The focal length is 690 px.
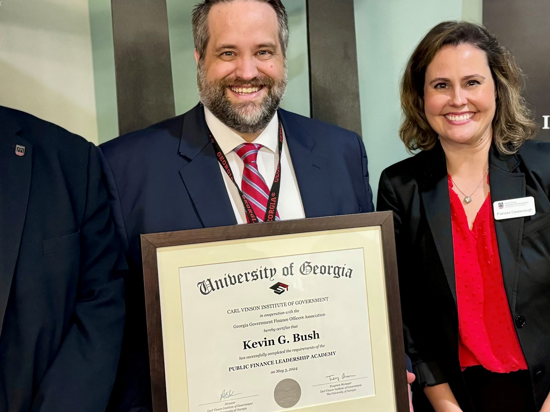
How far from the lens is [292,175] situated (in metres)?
1.81

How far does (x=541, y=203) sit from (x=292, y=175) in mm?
697

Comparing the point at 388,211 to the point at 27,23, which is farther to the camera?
the point at 27,23

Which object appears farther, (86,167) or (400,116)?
(400,116)

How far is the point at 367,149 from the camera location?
2.90m

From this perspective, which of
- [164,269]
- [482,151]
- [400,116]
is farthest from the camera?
[400,116]

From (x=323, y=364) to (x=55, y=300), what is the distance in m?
0.62

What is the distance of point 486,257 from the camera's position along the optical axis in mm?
1916

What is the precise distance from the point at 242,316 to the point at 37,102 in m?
1.89

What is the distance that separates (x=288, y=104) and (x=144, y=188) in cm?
138

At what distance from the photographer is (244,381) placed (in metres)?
1.57

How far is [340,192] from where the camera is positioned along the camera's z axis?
1.82 metres

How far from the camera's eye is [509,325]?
1.91 m

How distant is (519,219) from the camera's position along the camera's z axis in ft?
6.17

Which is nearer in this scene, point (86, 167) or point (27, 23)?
point (86, 167)

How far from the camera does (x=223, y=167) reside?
5.79 feet

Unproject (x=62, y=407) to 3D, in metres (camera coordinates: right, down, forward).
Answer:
(-0.43, 0.41, 1.41)

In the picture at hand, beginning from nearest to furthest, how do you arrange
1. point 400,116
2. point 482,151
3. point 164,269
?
point 164,269 → point 482,151 → point 400,116

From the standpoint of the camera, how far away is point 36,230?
4.77 ft

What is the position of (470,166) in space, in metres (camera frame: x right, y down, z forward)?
(0.56, -0.12, 1.97)

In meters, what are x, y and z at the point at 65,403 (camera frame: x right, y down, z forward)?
(-0.42, 0.40, 1.41)

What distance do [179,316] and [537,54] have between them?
1608mm

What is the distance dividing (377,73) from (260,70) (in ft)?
3.82
